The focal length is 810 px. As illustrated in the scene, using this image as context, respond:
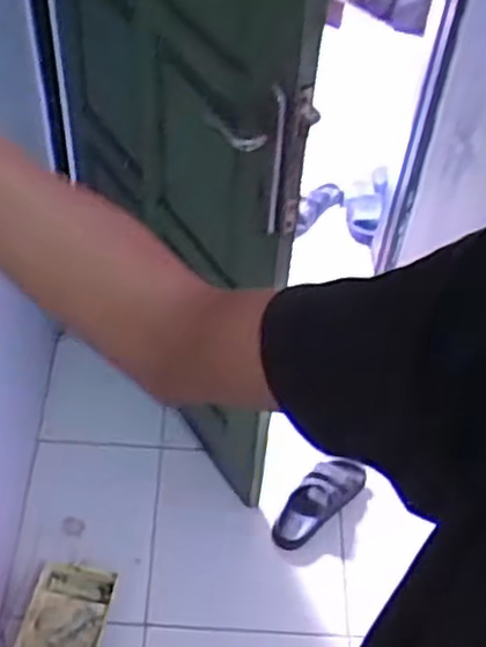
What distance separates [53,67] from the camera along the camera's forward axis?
1681mm

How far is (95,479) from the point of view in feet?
5.879

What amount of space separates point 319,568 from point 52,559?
56.1cm

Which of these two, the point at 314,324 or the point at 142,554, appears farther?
the point at 142,554

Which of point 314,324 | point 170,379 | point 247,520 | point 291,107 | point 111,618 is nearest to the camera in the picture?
point 314,324

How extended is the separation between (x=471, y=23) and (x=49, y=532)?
1.365m

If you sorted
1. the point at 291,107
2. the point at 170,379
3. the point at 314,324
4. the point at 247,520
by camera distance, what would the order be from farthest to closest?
the point at 247,520 → the point at 291,107 → the point at 170,379 → the point at 314,324

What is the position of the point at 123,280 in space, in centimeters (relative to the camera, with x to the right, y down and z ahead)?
(-6.8, -2.4, 45.5)

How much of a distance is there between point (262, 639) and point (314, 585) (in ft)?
0.531

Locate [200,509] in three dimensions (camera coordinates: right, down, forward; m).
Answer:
(-0.094, 0.407, 1.792)

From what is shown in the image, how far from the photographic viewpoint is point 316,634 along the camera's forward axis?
5.435 feet

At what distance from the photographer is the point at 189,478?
1818 mm

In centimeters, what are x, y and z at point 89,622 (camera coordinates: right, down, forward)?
(-29.9, 57.9, 158.5)

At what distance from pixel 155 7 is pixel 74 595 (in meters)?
1.110

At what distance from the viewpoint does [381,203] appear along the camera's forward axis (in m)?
2.324

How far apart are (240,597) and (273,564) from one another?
3.95 inches

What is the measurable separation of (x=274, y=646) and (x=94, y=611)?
1.191 feet

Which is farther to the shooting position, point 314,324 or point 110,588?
point 110,588

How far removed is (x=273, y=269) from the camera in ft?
4.028

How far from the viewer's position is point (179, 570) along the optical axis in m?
1.700

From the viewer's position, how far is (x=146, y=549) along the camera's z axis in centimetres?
170.8

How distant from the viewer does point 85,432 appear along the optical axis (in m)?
1.834
